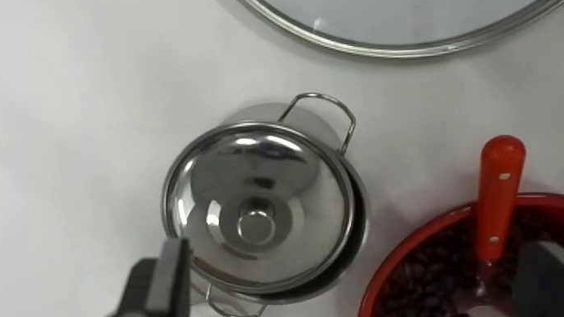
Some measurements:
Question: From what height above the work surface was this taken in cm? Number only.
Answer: 33.4

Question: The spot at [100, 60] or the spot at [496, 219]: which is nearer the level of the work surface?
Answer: spot at [100, 60]

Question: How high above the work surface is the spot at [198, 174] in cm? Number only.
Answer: 6.7

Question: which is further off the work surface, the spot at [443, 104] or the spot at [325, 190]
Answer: spot at [325, 190]

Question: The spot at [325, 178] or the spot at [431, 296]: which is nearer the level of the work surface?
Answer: spot at [431, 296]

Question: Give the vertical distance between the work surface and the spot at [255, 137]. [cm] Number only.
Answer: 6.5

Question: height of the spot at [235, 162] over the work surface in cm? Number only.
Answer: 6.7

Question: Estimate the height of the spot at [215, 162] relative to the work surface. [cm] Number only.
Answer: 6.7

